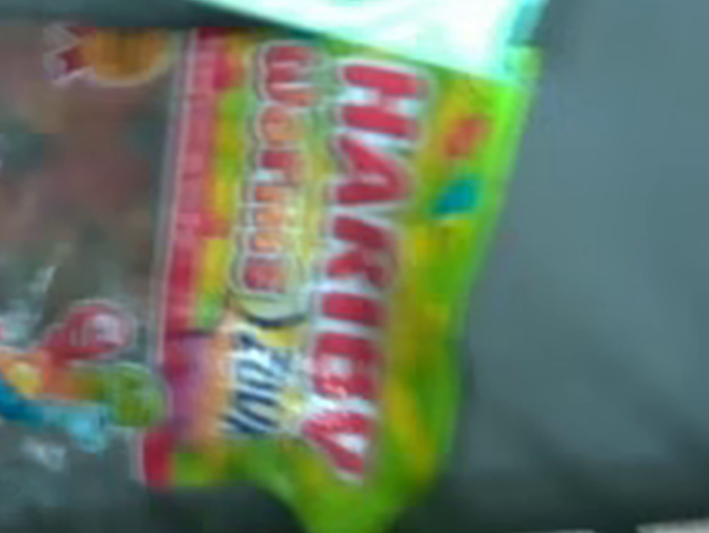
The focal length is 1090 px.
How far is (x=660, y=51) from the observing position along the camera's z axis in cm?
31.8

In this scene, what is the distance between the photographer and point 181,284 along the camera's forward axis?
27.7 cm

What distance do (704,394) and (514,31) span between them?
0.11 metres

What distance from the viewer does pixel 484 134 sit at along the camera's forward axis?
11.64 inches

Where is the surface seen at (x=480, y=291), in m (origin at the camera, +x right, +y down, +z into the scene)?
(0.033, 0.007, 0.312)

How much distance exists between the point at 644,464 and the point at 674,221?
6.7 cm

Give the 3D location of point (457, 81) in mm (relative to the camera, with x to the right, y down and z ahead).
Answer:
(24, -47, 286)

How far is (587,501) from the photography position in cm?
31.1

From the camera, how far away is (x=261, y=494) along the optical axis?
0.29m

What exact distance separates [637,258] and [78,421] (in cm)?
16.0

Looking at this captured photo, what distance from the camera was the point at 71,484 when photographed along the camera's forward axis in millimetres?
291

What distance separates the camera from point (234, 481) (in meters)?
0.29

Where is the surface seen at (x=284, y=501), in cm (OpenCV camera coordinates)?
(-2.0, 6.3, 28.8)

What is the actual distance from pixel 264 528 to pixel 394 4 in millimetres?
143

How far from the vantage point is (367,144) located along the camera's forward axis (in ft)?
0.92

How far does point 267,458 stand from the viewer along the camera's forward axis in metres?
0.28

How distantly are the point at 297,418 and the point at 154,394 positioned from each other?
0.04 m
